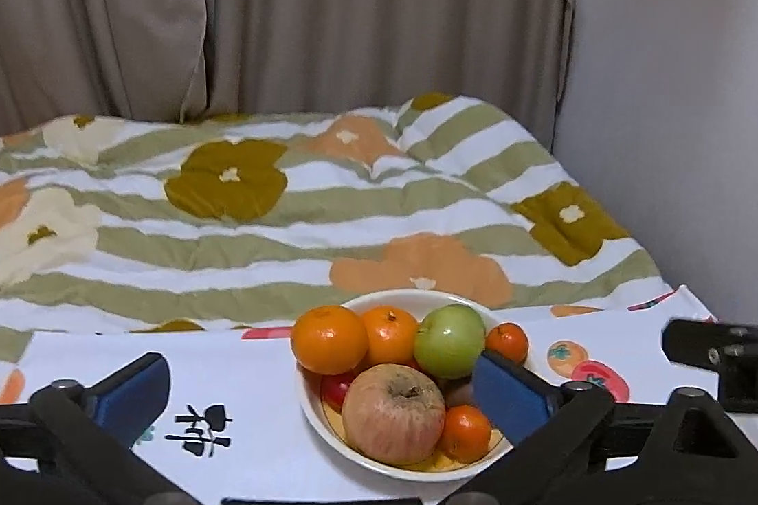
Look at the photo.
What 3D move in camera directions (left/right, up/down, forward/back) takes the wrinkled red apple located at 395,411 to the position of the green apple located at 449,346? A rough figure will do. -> Right: 5 centimetres, up: 3 centimetres, forward: 4 centimetres.
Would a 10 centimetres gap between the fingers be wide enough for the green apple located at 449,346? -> Yes.
